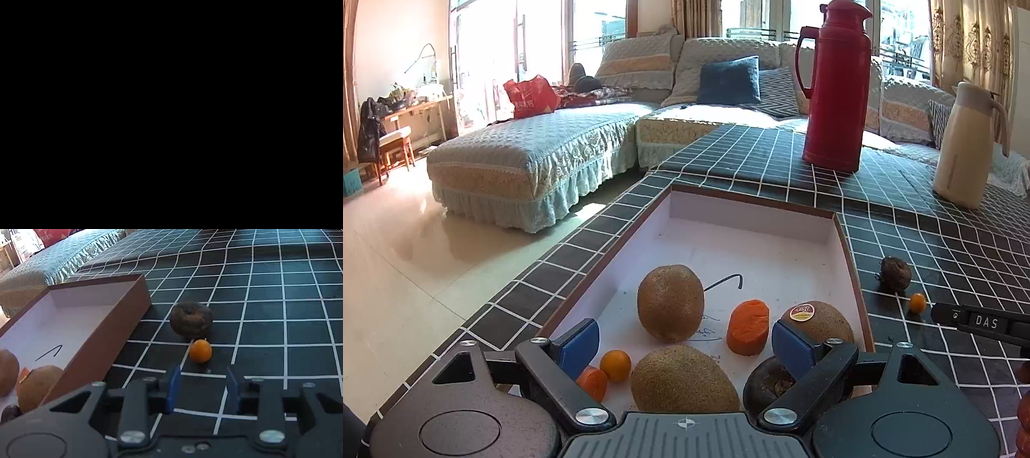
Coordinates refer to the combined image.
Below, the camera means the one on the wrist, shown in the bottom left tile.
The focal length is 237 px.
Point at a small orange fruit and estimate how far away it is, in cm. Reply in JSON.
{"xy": [200, 350], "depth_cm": 20.8}
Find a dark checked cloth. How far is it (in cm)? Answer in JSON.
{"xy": [319, 304], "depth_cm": 25.3}
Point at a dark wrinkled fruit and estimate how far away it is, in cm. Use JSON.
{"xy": [191, 319], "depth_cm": 23.5}
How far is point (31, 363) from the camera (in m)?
0.25
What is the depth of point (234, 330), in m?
0.25
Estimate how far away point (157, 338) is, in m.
0.26
